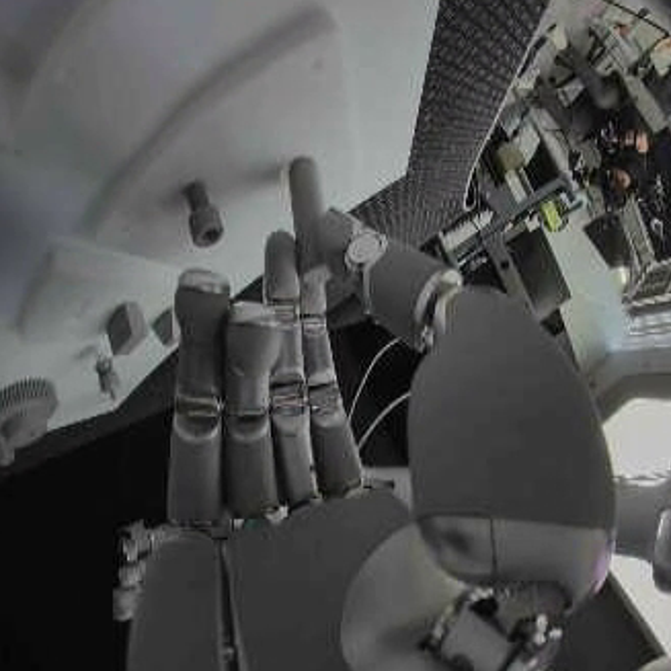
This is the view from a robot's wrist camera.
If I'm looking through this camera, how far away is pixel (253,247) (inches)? The depth is 7.5 inches.
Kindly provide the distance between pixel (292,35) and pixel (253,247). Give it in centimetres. Close to 13.1 centimetres.
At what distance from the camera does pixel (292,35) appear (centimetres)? Roughly 7.0 centimetres from the viewpoint.
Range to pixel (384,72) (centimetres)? Around 10.7 centimetres.
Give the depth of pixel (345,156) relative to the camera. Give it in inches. Around 6.0 inches.
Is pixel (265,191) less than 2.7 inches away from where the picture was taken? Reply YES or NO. NO
